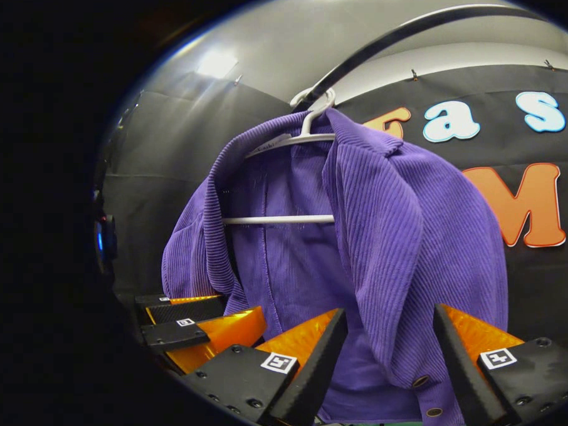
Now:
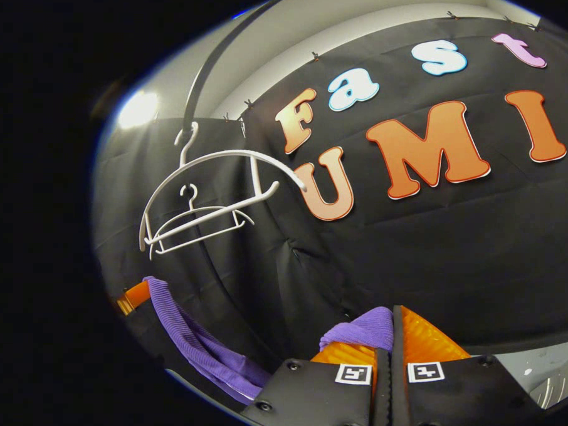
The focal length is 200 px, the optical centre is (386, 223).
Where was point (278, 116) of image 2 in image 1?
[363, 126]
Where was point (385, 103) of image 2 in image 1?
[483, 147]
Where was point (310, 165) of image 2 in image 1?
hidden
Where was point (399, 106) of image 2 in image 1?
[496, 155]
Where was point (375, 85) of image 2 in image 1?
[476, 126]
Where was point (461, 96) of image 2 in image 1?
[556, 159]
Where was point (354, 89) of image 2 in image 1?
[453, 123]
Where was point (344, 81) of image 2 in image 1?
[443, 112]
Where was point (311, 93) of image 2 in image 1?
[406, 113]
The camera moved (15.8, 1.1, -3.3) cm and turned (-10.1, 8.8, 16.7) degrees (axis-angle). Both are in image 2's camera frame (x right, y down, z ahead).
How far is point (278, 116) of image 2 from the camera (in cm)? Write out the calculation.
Same point in image 1: (363, 126)
Lens distortion: too large to triangulate
Estimated depth ~ 89.2 cm
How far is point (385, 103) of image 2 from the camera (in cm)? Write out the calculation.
Same point in image 1: (483, 147)
Lens distortion: too large to triangulate
Estimated depth ~ 66.2 cm
